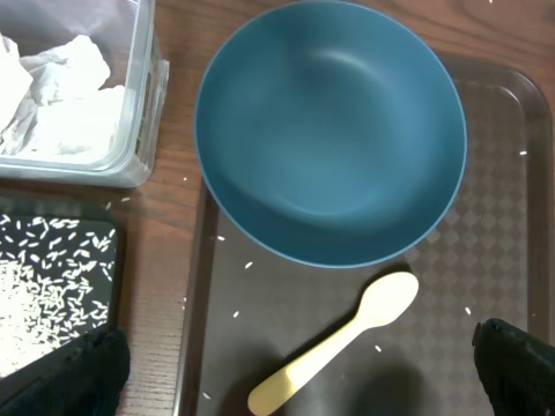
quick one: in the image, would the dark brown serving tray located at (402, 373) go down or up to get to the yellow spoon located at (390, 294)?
up
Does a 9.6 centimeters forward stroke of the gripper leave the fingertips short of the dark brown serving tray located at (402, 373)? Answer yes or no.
yes
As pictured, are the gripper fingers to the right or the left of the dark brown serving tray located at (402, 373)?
left
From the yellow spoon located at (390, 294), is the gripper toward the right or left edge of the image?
left
